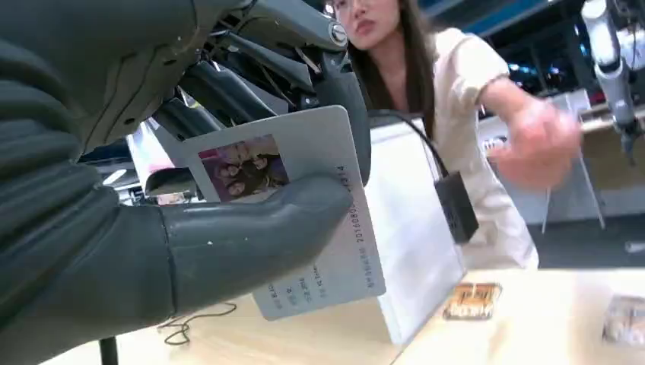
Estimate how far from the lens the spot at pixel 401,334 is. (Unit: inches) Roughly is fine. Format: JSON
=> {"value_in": 15}
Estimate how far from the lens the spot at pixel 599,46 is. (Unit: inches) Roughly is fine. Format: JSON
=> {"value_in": 58}
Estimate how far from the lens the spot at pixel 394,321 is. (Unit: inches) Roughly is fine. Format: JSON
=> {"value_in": 15}
